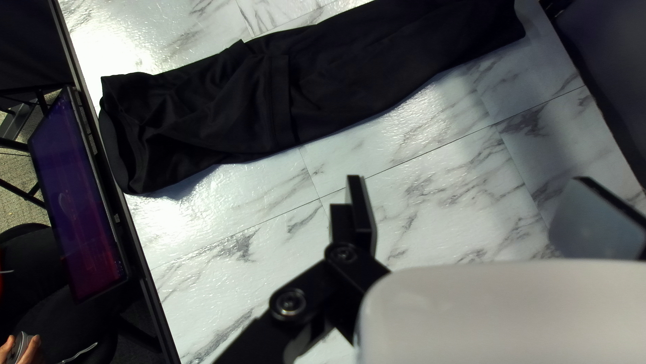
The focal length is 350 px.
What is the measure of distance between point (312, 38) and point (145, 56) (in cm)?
30.0

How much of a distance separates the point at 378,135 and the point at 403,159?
5.7 cm

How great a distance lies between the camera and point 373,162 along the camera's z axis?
0.580 metres

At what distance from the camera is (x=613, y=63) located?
0.530 meters

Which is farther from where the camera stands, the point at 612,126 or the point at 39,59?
the point at 39,59

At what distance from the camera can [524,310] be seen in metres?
0.069

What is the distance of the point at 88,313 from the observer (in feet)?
2.804

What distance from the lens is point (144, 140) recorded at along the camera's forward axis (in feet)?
1.847

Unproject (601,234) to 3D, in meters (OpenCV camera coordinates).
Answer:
(0.101, 0.018, 0.125)

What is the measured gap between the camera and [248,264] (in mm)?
577

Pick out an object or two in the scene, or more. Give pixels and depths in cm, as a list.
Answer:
- screen (78, 195): 63.5 cm
- t-shirt (323, 80): 59.0 cm

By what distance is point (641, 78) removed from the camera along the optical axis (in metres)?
0.499

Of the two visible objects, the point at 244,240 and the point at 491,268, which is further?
the point at 244,240

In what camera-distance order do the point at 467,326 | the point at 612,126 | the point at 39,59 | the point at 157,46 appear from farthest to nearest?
the point at 39,59, the point at 157,46, the point at 612,126, the point at 467,326

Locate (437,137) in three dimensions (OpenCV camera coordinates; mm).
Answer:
(202, -76, 576)

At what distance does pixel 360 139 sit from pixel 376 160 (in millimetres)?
45

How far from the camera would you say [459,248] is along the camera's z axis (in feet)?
1.815

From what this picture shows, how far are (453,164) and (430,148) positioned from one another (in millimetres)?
44
